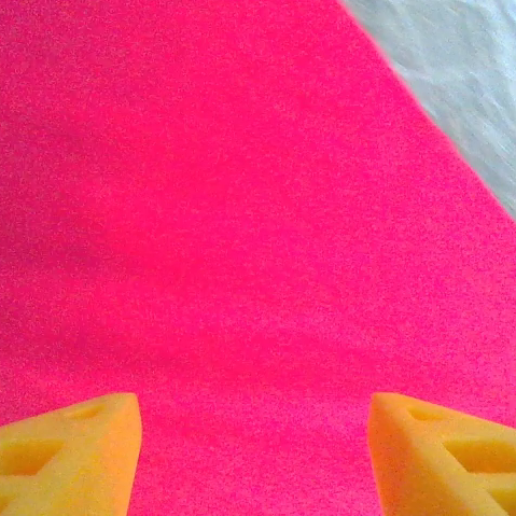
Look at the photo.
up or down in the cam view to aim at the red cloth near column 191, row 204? Up
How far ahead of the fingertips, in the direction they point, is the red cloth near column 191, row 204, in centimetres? Approx. 7.3 centimeters
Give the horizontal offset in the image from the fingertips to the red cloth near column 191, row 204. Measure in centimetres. Left: 2.2 centimeters
